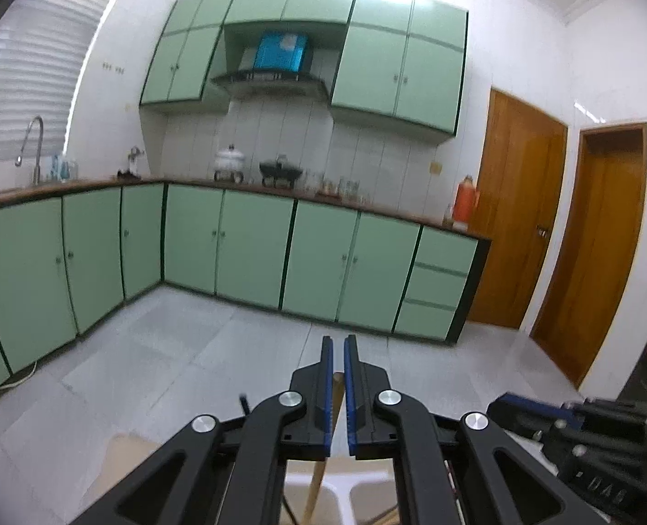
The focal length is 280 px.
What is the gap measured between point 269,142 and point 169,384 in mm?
1766

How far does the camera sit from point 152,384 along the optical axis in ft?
3.11

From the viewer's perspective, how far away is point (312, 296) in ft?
5.56

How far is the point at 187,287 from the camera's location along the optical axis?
1.81 m

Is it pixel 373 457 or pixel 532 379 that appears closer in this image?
pixel 373 457

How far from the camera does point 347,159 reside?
6.416ft

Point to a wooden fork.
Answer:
[316,491]

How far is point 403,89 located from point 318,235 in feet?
3.38

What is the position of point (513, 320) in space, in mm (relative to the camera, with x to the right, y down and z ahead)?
(1744, 529, 2102)

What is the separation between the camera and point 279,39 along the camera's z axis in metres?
1.49

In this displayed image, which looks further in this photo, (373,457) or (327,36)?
(327,36)

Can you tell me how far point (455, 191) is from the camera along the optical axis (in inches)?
75.06

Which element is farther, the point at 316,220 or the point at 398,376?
the point at 316,220

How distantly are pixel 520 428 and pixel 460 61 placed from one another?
1.94 meters

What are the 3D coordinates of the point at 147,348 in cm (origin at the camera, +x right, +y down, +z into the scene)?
(-88.9, 41.9, 115.2)

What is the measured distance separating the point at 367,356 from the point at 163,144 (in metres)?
2.41

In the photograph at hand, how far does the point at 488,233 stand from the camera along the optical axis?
194.6cm

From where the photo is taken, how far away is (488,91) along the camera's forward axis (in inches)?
64.23
